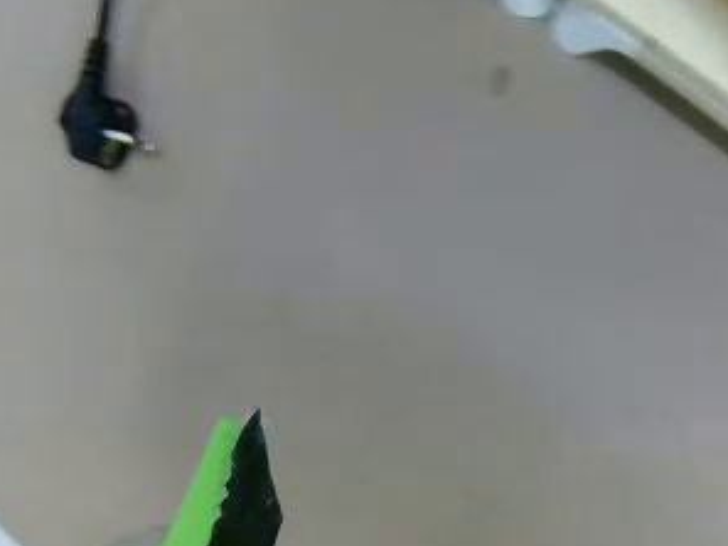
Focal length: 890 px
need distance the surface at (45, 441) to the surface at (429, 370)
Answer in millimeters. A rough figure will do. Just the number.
208
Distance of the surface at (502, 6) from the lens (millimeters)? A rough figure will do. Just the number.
459
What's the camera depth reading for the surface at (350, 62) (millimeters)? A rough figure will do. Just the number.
464
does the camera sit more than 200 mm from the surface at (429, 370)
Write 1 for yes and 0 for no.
1
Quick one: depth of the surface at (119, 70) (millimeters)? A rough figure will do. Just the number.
474
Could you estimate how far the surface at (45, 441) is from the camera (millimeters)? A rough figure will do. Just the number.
455
